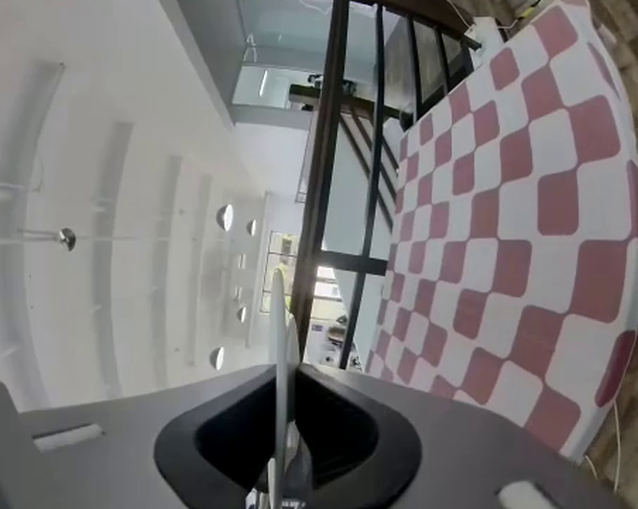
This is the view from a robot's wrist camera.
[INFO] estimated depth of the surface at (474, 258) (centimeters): 35.1
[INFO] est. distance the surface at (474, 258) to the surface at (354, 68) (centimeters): 426.4
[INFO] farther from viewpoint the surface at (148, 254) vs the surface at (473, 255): surface at (148, 254)
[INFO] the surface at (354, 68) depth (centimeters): 306.8
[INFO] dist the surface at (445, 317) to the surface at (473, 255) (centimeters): 13.6
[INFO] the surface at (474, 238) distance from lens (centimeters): 35.7
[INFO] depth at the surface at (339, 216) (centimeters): 215.2
